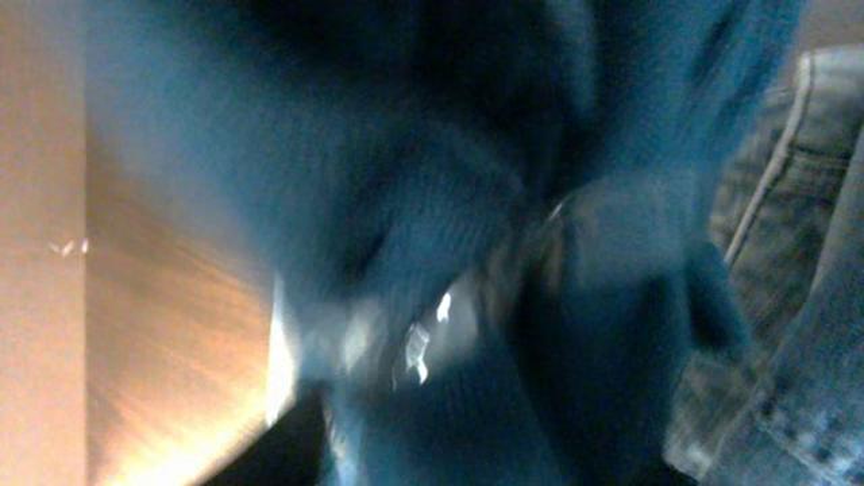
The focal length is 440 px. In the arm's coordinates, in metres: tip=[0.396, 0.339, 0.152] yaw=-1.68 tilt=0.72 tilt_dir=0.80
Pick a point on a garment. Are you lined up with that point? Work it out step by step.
Garment: pixel (770, 419)
Spot straight below the gripper: (605, 307)
Offset right in the image ≈ 0.063 m
Offset up in the image ≈ -0.013 m
Image right, in the arm's axes = (cos(yaw), sin(yaw)) = (cos(-1.68), sin(-1.68)) = (-0.109, -0.994)
Image up, in the arm's axes = (-sin(yaw), cos(yaw)) = (0.994, -0.109)
Move = offset right * image right + offset up * image up = 0.063 * (-0.109, -0.994) + (-0.013) * (0.994, -0.109) = (-0.020, -0.061) m
Goal = tip + move = (0.396, 0.339) + (-0.020, -0.061) = (0.376, 0.278) m
Distance to move = sqrt((-0.020)^2 + (-0.061)^2) = 0.064 m
Lined up (within 0.02 m)? 0.064 >= 0.02, so no
